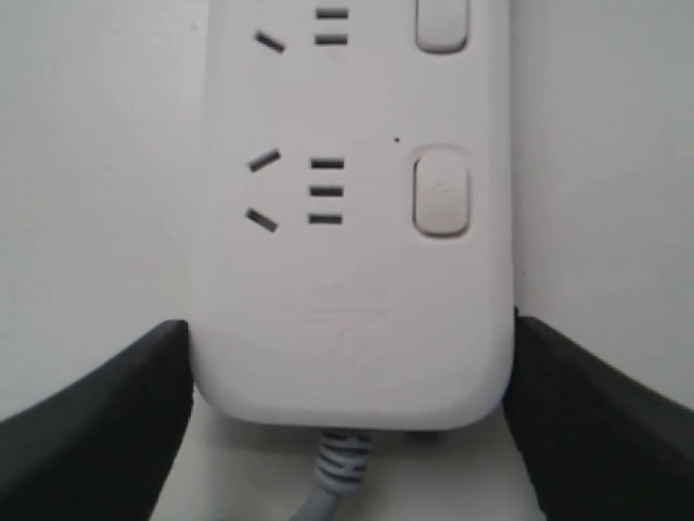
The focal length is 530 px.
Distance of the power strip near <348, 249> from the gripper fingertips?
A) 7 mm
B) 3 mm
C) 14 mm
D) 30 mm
D
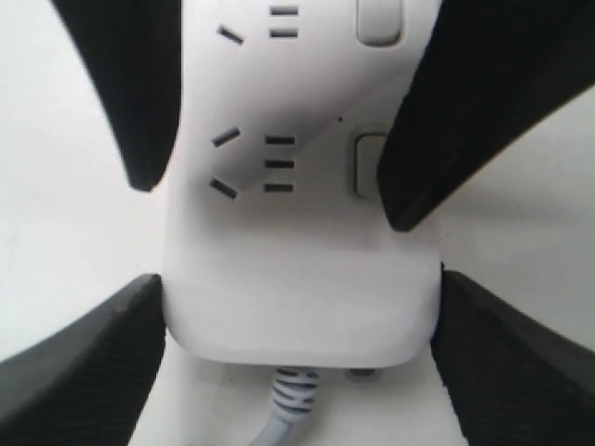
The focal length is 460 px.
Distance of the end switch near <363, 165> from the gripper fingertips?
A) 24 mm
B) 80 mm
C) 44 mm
C
